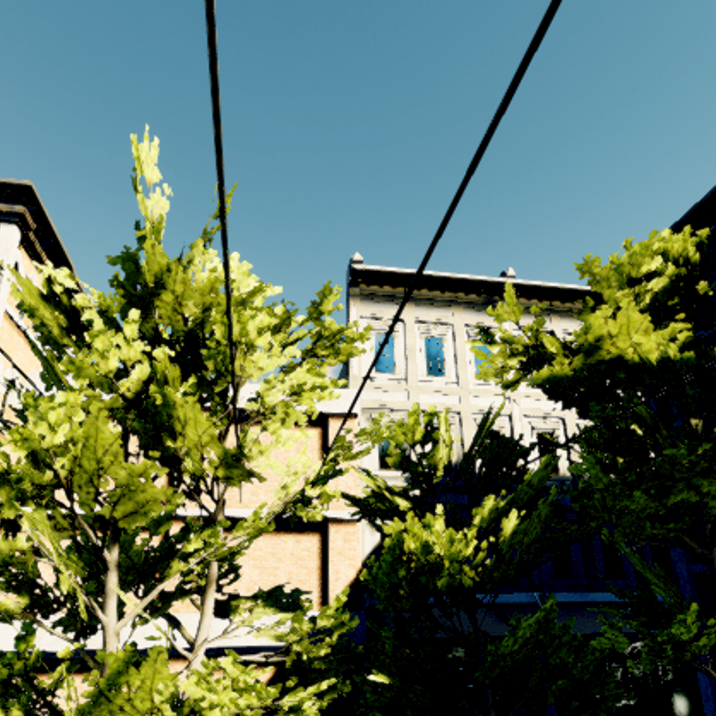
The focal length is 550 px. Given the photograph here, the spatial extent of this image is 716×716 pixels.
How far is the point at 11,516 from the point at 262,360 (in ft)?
9.32

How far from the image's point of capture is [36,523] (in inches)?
170

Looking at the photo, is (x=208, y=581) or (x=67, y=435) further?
(x=208, y=581)

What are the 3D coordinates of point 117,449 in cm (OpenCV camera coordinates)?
(-229, 89, 510)

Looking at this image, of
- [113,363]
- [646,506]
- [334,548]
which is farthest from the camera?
[334,548]

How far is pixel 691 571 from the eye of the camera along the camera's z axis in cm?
1194

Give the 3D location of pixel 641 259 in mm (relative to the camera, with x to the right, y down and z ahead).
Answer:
(3382, -1127, 6799)

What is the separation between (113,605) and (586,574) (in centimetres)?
1367

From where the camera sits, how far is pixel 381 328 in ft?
56.7

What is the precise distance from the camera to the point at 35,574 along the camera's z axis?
586cm

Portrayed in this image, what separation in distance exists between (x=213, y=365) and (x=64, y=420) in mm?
1514

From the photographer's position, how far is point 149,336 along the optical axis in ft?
21.4

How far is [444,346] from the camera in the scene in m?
17.5

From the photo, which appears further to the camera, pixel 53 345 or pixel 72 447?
pixel 53 345

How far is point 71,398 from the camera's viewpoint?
521cm

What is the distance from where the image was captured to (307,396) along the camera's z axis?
5.74 meters

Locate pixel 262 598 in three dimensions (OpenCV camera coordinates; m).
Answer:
(-1.32, 3.34, 7.19)

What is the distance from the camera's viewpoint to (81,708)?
4.66 m

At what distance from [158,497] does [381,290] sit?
43.2 feet

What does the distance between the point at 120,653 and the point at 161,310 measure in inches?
141

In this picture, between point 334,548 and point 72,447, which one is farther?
point 334,548

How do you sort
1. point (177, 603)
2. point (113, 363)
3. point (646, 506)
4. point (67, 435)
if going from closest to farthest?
1. point (67, 435)
2. point (113, 363)
3. point (646, 506)
4. point (177, 603)

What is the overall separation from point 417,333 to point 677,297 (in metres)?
10.1
